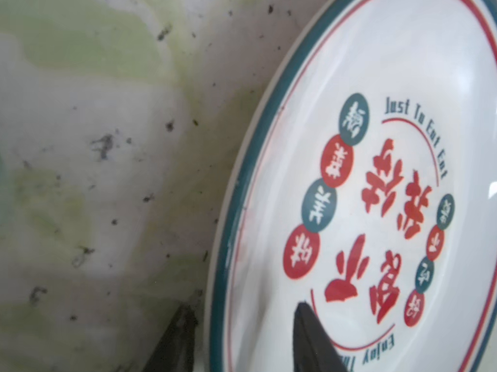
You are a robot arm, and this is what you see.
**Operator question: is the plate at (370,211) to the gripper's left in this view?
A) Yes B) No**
B

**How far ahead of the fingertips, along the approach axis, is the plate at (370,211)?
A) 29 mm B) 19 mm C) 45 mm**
C

